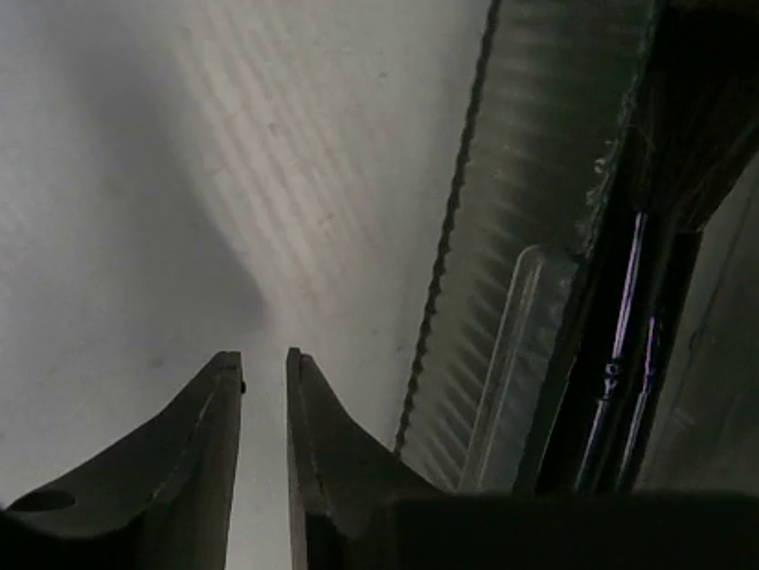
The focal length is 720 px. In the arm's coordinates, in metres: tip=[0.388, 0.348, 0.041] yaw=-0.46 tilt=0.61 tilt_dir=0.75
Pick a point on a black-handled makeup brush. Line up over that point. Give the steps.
Black-handled makeup brush: at (747, 68)
Going straight down, the gripper lands at: (246, 334)
Error right in the picture ≈ 0.105 m
Error up in the picture ≈ 0.060 m
Picture right, in the arm's axes = (cos(yaw), sin(yaw)) = (cos(-0.46), sin(-0.46)) = (0.896, -0.444)
Picture up, in the arm's axes = (-sin(yaw), cos(yaw)) = (0.444, 0.896)
Move = error right × picture right + error up × picture up = 0.105 × (0.896, -0.444) + 0.060 × (0.444, 0.896) = (0.121, 0.007) m
Goal = tip + move = (0.388, 0.348) + (0.121, 0.007) = (0.509, 0.355) m
Length of the move = √(0.121² + 0.007²) = 0.121 m
Lined up already (within 0.02 m)? 0.121 ≥ 0.02, so no
